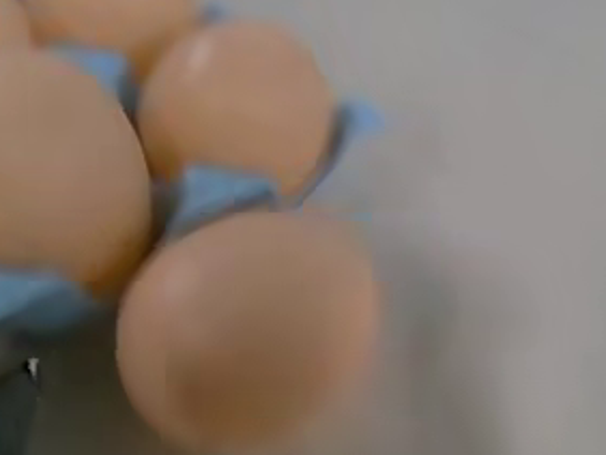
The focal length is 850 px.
From the viewpoint of this photo, point (237,312) is 11.8 cm away.
Of point (422,368) and point (256,402), the one nearer the lens is point (256,402).
The distance from the camera to point (80,112) is 13.6 cm.
Between point (422,368) and point (256,402), the distance is 4.8 cm.
Relative to the camera, point (46,303) sits at a depth of 13.0 cm.
